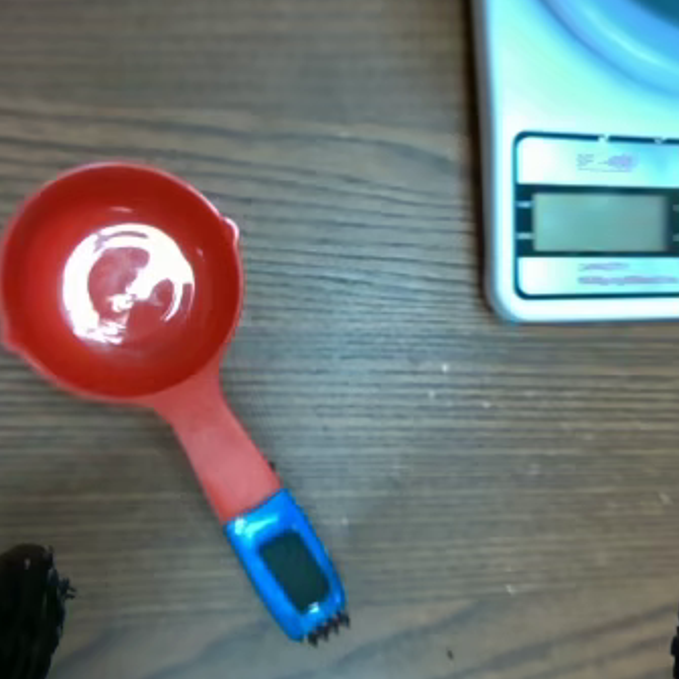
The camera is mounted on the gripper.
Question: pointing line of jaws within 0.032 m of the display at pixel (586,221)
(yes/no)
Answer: No.

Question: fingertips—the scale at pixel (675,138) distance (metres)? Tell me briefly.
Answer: Something like 0.203 m.

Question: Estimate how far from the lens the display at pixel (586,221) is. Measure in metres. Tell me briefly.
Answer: Looks like 0.225 m.

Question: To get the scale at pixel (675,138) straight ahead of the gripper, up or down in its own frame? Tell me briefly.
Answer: It's up in the gripper's frame.

